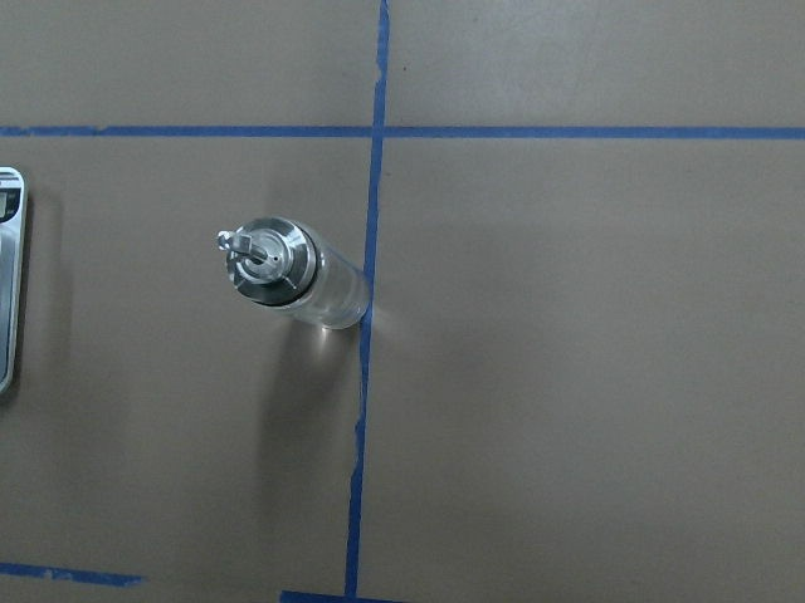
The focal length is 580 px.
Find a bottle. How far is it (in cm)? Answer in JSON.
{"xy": [283, 266], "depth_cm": 33.1}
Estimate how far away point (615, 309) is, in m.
0.475
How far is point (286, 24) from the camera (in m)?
0.531
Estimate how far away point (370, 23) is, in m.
0.522
